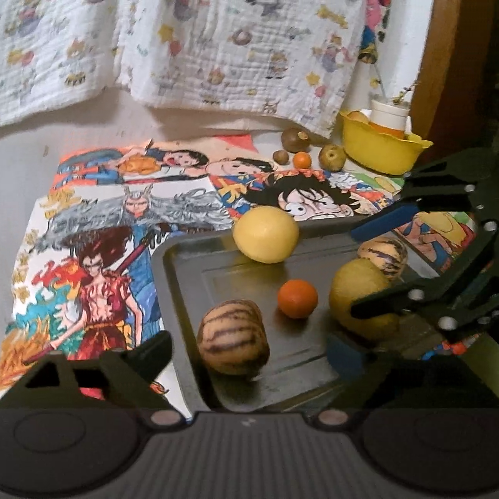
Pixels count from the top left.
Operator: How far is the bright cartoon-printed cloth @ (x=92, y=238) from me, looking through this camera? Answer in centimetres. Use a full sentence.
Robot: The bright cartoon-printed cloth @ (x=92, y=238) is at a depth of 26.7 centimetres.
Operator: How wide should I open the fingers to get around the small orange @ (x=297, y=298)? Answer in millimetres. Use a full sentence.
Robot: The small orange @ (x=297, y=298) has a width of 35 millimetres.
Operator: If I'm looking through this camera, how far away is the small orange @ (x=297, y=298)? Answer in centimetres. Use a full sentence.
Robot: The z-distance from the camera to the small orange @ (x=297, y=298) is 22.8 centimetres.
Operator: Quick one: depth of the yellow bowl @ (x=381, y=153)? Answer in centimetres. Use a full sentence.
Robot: In this image, the depth of the yellow bowl @ (x=381, y=153) is roughly 49.9 centimetres.
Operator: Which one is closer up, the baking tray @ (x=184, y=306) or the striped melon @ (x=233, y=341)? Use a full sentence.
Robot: Of the baking tray @ (x=184, y=306) and the striped melon @ (x=233, y=341), the lower depth value goes to the striped melon.
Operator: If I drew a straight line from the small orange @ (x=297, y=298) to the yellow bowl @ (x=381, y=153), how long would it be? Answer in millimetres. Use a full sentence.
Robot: The estimated distance from the yellow bowl @ (x=381, y=153) to the small orange @ (x=297, y=298) is 435 millimetres.
